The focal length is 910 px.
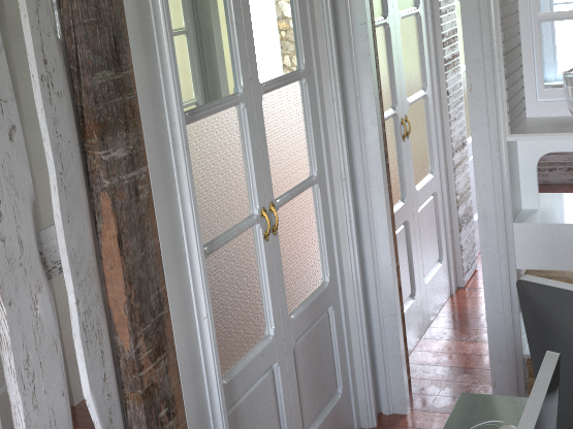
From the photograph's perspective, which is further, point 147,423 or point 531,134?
point 531,134

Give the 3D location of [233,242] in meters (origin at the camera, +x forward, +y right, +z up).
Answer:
(2.96, -0.17, -0.09)

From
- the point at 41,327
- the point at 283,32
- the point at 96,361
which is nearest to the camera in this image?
the point at 41,327

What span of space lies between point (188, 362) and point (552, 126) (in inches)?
68.4

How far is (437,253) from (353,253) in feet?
4.66

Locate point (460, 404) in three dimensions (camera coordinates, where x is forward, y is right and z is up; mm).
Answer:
(2474, 466, -505)

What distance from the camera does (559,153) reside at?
7113 millimetres

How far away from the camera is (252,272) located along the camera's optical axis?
121 inches

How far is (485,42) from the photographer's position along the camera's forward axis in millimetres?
3340

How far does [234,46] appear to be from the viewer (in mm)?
2933

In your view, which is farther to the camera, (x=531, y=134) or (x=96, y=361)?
(x=531, y=134)

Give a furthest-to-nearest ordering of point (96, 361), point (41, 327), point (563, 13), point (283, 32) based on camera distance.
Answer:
point (563, 13) → point (283, 32) → point (96, 361) → point (41, 327)

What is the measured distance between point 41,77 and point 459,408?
136 centimetres

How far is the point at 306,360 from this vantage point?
3461mm

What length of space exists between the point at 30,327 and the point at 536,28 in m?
2.39

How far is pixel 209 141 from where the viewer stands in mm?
2809

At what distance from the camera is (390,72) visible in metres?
4.32

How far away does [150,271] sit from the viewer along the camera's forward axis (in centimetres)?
243

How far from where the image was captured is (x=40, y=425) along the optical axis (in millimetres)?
2127

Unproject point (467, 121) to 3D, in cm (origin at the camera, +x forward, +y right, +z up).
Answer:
(564, 113, 58)

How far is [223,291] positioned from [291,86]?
0.86m

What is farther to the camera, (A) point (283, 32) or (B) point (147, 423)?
(A) point (283, 32)

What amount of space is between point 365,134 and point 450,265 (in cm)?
173
